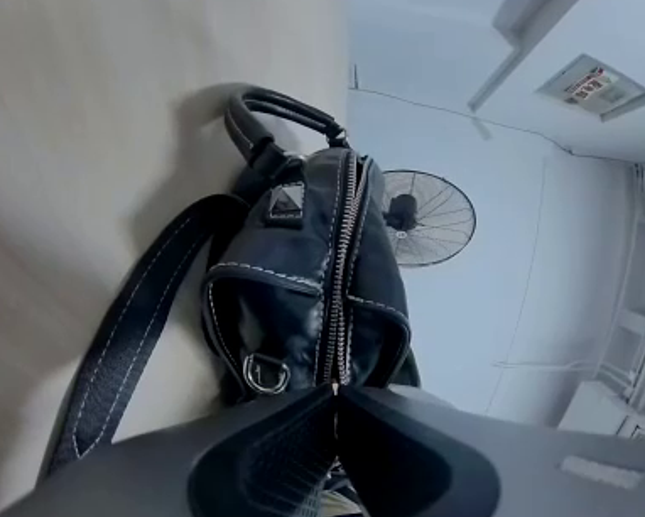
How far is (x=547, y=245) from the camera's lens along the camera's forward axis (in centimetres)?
144.2

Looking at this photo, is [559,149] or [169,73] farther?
[559,149]

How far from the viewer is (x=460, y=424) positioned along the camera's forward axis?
6.1 centimetres

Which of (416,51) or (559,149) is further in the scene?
(559,149)

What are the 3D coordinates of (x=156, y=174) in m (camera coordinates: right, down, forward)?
(-0.084, -0.042, 0.113)

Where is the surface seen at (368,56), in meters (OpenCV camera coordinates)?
(0.232, -1.049, 1.113)

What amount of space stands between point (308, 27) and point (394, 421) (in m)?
0.416

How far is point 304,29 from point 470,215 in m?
1.236

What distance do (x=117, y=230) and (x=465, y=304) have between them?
1.848m

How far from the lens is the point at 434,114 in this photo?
1383 millimetres

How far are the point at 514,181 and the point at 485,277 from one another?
0.677m

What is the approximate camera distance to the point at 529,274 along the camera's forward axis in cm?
149.1

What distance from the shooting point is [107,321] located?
0.296ft

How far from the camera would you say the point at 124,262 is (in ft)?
0.326

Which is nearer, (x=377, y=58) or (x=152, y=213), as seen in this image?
(x=152, y=213)

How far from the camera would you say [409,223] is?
1301 millimetres

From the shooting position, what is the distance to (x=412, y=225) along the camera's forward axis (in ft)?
4.255

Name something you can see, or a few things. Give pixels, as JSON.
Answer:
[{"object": "zipper", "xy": [341, 261]}, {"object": "wall sign", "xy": [598, 87]}]
